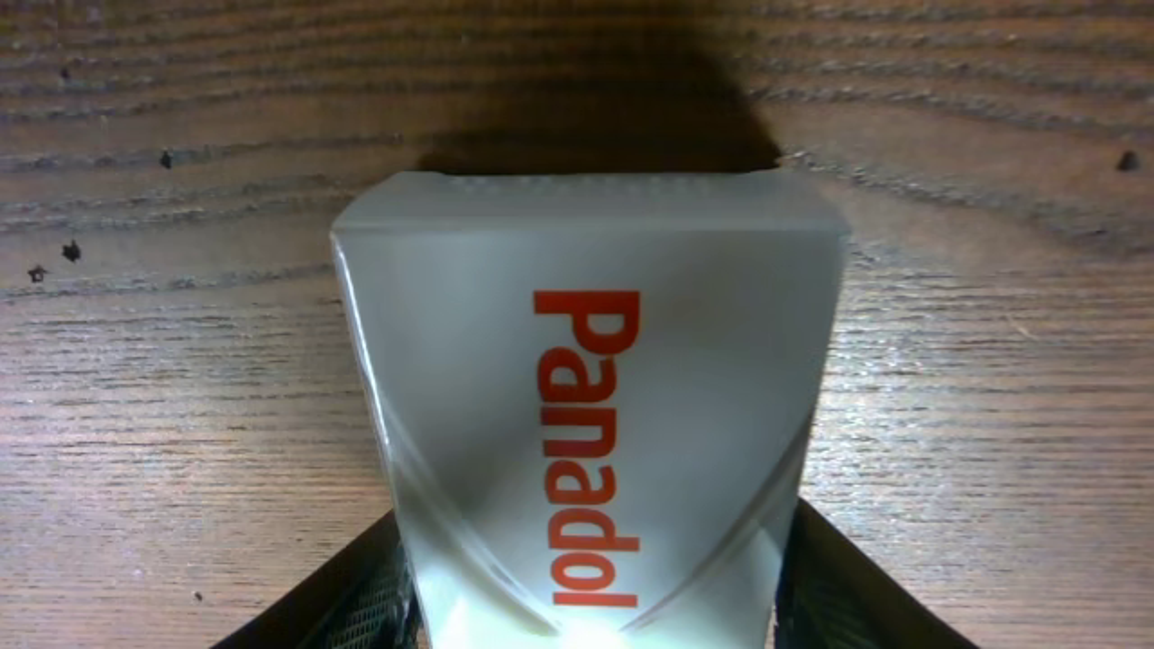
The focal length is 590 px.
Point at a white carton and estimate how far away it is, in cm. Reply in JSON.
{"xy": [590, 312], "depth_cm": 6.0}
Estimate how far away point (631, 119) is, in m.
0.075
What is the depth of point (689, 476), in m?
0.069
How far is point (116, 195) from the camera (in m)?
0.085
